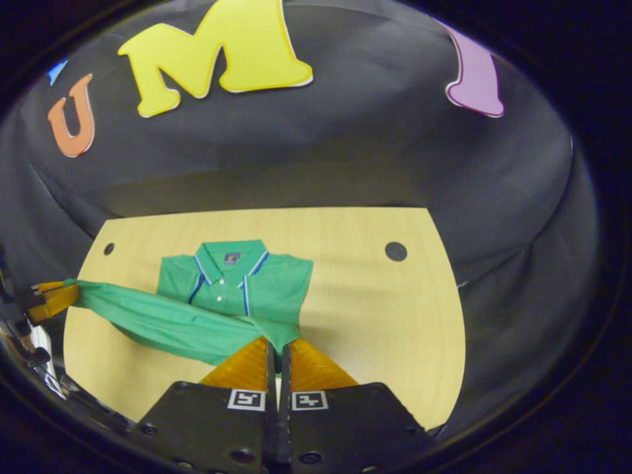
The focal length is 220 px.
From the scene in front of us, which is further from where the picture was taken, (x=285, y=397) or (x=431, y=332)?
(x=431, y=332)

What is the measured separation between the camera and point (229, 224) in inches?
20.15

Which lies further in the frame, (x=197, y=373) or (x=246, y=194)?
(x=246, y=194)

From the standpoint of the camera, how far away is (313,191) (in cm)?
48.3

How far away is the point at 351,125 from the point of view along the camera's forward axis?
0.311 m

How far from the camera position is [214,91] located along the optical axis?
239 mm

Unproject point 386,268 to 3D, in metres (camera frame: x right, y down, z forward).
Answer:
(0.157, 0.077, 0.439)

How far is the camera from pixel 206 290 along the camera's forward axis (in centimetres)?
38.6

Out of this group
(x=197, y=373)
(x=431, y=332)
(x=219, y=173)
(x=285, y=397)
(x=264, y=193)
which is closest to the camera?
(x=285, y=397)

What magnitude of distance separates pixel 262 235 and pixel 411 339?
42.4 centimetres

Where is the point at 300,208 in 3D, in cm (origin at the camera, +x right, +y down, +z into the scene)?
(-4.0, -8.6, 55.2)

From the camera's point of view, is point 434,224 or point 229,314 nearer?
point 229,314

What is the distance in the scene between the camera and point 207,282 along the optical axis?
1.305ft

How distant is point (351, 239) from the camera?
491 millimetres

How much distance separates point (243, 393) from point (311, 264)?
15.22 inches

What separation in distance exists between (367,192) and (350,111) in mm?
236

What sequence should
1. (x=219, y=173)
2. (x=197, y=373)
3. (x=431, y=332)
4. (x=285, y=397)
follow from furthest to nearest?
(x=219, y=173), (x=431, y=332), (x=197, y=373), (x=285, y=397)

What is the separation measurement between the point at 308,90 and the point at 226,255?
414mm

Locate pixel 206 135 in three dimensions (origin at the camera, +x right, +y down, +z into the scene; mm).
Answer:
(-196, -221, 315)

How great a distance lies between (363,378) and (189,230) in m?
0.573

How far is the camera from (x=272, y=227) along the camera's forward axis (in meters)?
0.510

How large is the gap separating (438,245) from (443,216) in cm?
10.0

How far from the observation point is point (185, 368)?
262 mm
